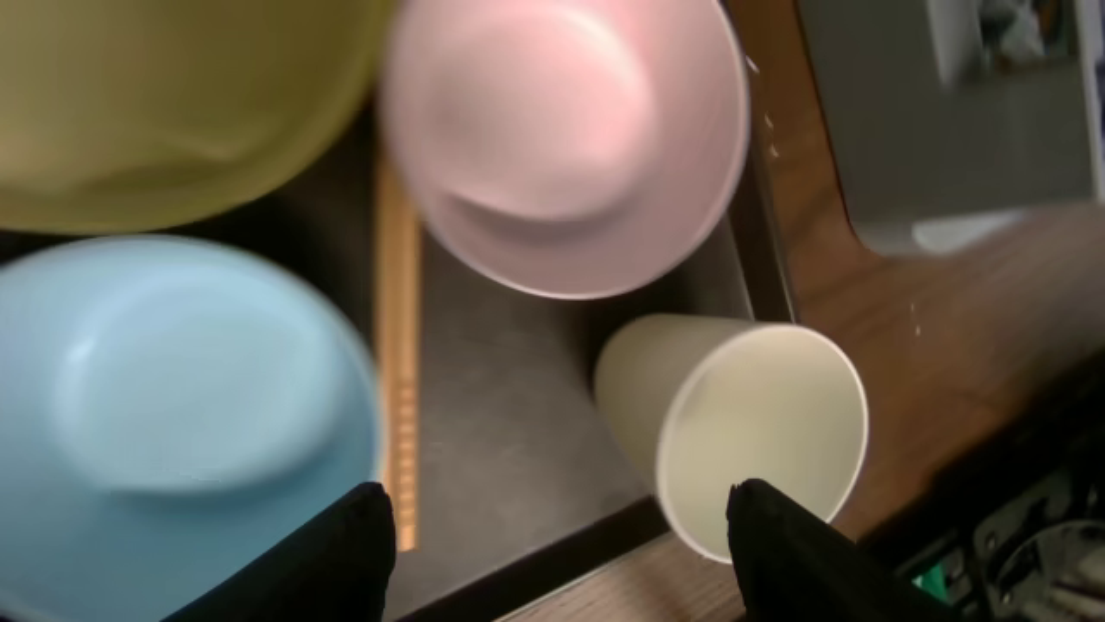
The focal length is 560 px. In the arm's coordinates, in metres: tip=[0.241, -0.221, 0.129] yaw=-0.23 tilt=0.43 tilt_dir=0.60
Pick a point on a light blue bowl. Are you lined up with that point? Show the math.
Light blue bowl: at (156, 380)
Going straight down, the gripper lands at: (453, 349)
Gap right in the image ~ -0.104 m
Gap up in the image ~ -0.005 m
Image right, in the arm's axes = (cos(yaw), sin(yaw)) = (cos(-0.23), sin(-0.23)) = (0.974, -0.228)
Image up, in the arm's axes = (-sin(yaw), cos(yaw)) = (0.228, 0.974)
Move = gap right * image right + gap up * image up = -0.104 * (0.974, -0.228) + (-0.005) * (0.228, 0.974) = (-0.102, 0.019) m
Target = tip + move = (0.241, -0.221) + (-0.102, 0.019) = (0.139, -0.202) m
Length of the move = sqrt((-0.102)**2 + 0.019**2) = 0.104 m
Lined up (within 0.02 m)? 0.104 >= 0.02, so no
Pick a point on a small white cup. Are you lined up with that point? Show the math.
Small white cup: at (743, 431)
Going straight down, the gripper lands at: (453, 349)
Gap right in the image ~ 0.100 m
Gap up in the image ~ -0.026 m
Image right, in the arm's axes = (cos(yaw), sin(yaw)) = (cos(-0.23), sin(-0.23)) = (0.974, -0.228)
Image up, in the arm's axes = (-sin(yaw), cos(yaw)) = (0.228, 0.974)
Move = gap right * image right + gap up * image up = 0.100 * (0.974, -0.228) + (-0.026) * (0.228, 0.974) = (0.091, -0.048) m
Target = tip + move = (0.241, -0.221) + (0.091, -0.048) = (0.332, -0.269) m
Length of the move = sqrt(0.091**2 + (-0.048)**2) = 0.103 m
Lined up (within 0.02 m)? 0.103 >= 0.02, so no
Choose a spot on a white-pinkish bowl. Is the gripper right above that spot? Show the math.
White-pinkish bowl: at (570, 128)
Going straight down, the gripper lands at: (453, 349)
Gap right in the image ~ 0.047 m
Gap up in the image ~ 0.087 m
Image right, in the arm's axes = (cos(yaw), sin(yaw)) = (cos(-0.23), sin(-0.23)) = (0.974, -0.228)
Image up, in the arm's axes = (-sin(yaw), cos(yaw)) = (0.228, 0.974)
Move = gap right * image right + gap up * image up = 0.047 * (0.974, -0.228) + 0.087 * (0.228, 0.974) = (0.066, 0.074) m
Target = tip + move = (0.241, -0.221) + (0.066, 0.074) = (0.307, -0.147) m
Length of the move = sqrt(0.066**2 + 0.074**2) = 0.099 m
Lined up (within 0.02 m)? 0.099 >= 0.02, so no
